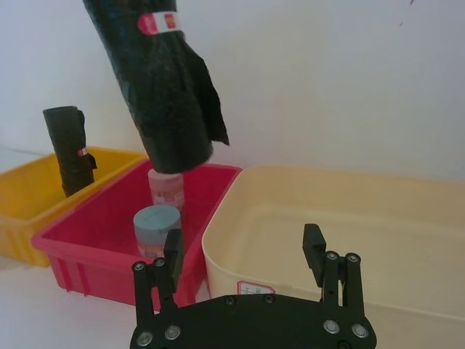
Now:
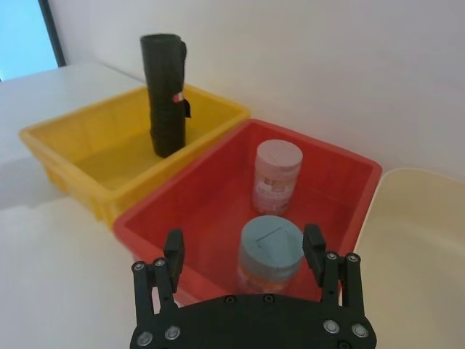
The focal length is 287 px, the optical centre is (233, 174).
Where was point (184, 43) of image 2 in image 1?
[81, 111]
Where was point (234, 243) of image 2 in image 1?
hidden
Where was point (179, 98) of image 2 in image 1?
[84, 153]
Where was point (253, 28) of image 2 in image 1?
hidden
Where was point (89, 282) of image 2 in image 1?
[12, 305]
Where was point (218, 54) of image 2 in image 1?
[115, 121]
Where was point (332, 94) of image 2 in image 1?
hidden
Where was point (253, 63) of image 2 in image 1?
hidden
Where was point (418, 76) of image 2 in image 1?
[251, 109]
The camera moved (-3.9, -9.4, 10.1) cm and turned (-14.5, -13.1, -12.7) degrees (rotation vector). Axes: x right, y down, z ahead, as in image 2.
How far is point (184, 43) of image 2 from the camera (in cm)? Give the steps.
In image 1: (81, 111)
Lens distortion: small
Corrected for the turn = (81, 111) rotated by (14.5, 13.1, 12.7) degrees = (171, 12)
Shift in y = 12 - 43 = -31 px
Pixels from centre = 12 - 174 = -162 px
Depth = (focal length * move down - pixels from centre * move ahead) / shift = (287 * (-9.4) - (-162) * 10.1) / (-31) = (-2697.8 - (-1636.2)) / (-31) = -1061.6 / (-31) = 34.2 cm
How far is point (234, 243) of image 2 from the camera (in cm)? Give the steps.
In image 1: hidden, so can't triangulate
Depth by eye: about 30.7 cm
